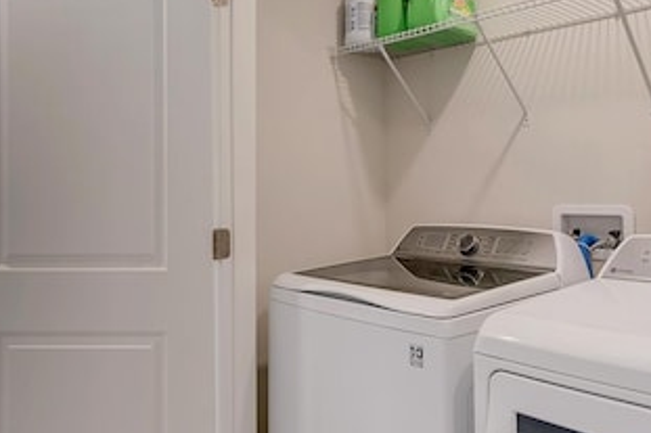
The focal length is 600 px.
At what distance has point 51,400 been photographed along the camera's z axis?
1661 millimetres

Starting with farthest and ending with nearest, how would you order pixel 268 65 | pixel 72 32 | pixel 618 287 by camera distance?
1. pixel 268 65
2. pixel 72 32
3. pixel 618 287

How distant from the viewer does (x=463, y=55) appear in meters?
2.09

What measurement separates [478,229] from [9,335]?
54.1 inches

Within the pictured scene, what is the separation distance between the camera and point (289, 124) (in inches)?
78.9

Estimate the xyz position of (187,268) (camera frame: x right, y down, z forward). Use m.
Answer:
(-0.37, 0.14, 1.64)

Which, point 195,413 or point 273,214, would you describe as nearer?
point 195,413

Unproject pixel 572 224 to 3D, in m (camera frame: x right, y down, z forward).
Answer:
(0.76, 0.02, 1.83)

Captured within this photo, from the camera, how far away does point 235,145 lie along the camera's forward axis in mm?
1700

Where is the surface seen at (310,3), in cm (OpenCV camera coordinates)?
(-5, -74, 205)

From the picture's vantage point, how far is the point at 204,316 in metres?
1.65

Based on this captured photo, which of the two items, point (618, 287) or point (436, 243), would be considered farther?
point (436, 243)

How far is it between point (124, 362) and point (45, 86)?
0.77m

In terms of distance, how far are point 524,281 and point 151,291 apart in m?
0.97

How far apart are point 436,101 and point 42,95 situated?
1.29 m

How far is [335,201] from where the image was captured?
216cm

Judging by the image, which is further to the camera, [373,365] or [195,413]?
[195,413]

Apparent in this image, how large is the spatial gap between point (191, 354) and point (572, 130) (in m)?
1.30

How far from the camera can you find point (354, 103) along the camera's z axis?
2209 mm

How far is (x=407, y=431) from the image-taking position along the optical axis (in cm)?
132

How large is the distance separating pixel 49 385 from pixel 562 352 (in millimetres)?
1336

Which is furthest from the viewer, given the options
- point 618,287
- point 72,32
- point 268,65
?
point 268,65

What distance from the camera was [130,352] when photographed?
1.66 meters
